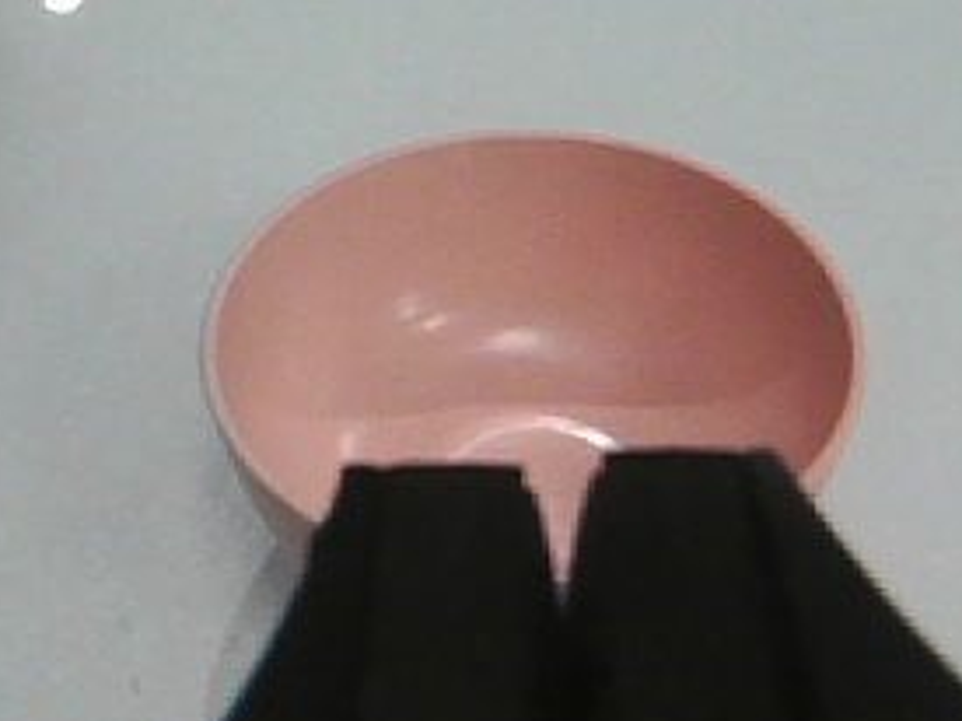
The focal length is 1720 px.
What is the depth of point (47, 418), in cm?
41.0
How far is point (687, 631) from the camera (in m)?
0.10
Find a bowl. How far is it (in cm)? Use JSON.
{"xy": [533, 316], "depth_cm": 41.0}
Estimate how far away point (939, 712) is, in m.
0.09
